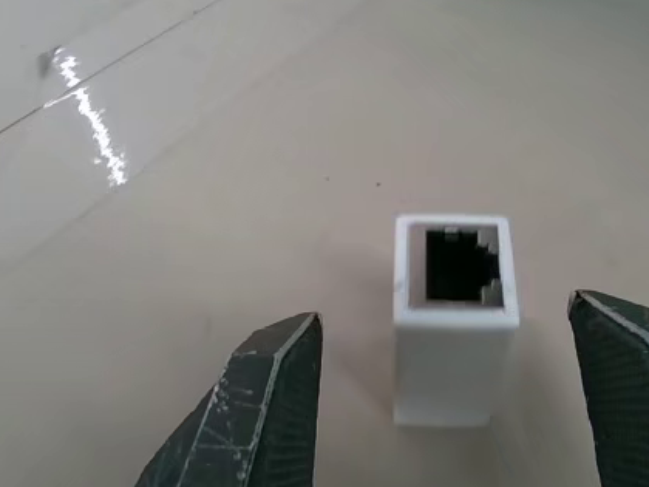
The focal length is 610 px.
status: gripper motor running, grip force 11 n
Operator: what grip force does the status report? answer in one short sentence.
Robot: the grip force is 11 n.
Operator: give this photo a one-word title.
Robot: connector
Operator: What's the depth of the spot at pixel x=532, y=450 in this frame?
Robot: About 95 mm.
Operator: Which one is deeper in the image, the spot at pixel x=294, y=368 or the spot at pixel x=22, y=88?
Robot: The spot at pixel x=22, y=88.
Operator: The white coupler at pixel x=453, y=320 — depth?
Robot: About 80 mm.
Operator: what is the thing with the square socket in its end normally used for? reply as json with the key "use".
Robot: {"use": "connecting network cables"}
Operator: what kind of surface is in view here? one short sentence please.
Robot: it's a smooth, pale, shiny surface with a thin dark line running across one corner.
